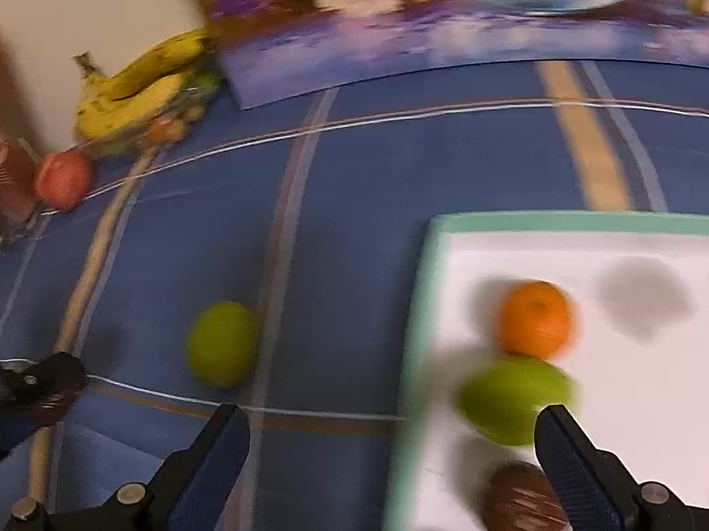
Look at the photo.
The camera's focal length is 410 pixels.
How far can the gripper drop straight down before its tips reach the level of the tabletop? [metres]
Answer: To bring its tips level with the tabletop, the hand must descend 0.064m.
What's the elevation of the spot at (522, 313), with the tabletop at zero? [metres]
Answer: Relative to the tabletop, the height of the spot at (522, 313) is 0.030m.
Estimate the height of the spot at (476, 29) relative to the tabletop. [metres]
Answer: Measured up from the tabletop, the spot at (476, 29) is at 0.030m.
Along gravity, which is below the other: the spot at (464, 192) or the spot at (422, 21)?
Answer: Of the spot at (464, 192) and the spot at (422, 21), the spot at (464, 192) is lower.
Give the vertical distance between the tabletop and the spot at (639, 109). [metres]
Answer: Relative to the tabletop, the height of the spot at (639, 109) is 0.000m.
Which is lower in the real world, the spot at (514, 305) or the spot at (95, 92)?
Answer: Of the spot at (514, 305) and the spot at (95, 92), the spot at (514, 305) is lower.
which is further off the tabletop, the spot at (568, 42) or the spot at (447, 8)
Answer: The one that's higher is the spot at (447, 8).
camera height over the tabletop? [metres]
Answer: The camera is 0.191m above the tabletop.
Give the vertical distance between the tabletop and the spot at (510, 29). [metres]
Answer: The spot at (510, 29) is 0.028m above the tabletop.
